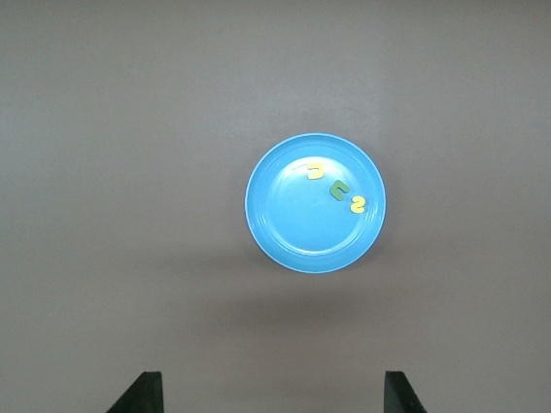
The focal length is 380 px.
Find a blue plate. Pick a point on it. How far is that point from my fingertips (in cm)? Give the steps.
Where the fingertips would meet: at (274, 379), depth ≈ 16.4 cm
Blue plate: at (316, 198), depth ≈ 54.4 cm
Forward = object depth - fingertip depth = 54.4 - 16.4 = 38.0 cm
Right of the fingertips ≈ 3.6 cm
Down from the fingertips ≈ -11.8 cm
Distance = √(forward² + right² + down²) = √(38.0² + 3.6² + (-11.8)²) = 40.0 cm
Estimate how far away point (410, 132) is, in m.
0.538
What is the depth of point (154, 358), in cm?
58.8
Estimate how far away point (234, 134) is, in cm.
53.6
